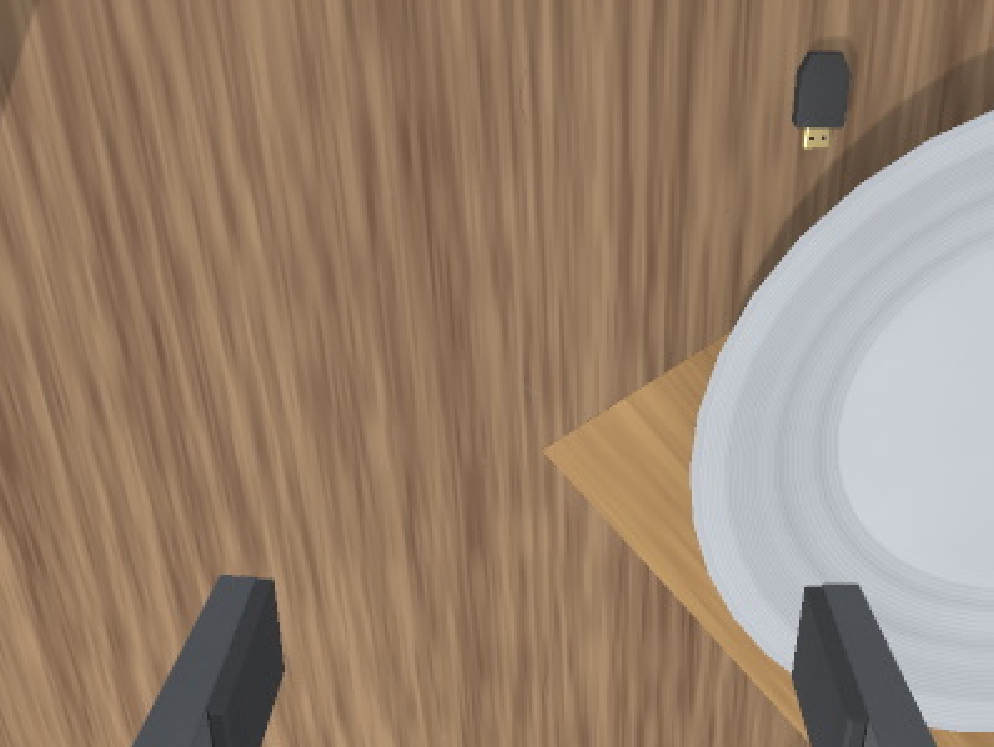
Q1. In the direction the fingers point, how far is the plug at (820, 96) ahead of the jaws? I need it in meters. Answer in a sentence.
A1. Measured along the approach axis, the fingertips are short of the plug at (820, 96) by 0.185 meters.

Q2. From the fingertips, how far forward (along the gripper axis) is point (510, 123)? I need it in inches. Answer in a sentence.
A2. The axial distance from the jaws to point (510, 123) is 7.4 inches.

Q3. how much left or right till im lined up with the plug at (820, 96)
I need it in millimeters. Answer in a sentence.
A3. Taken left-right from the claw, the plug at (820, 96) is located 82 millimeters to the right.

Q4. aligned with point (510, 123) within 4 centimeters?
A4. Yes.

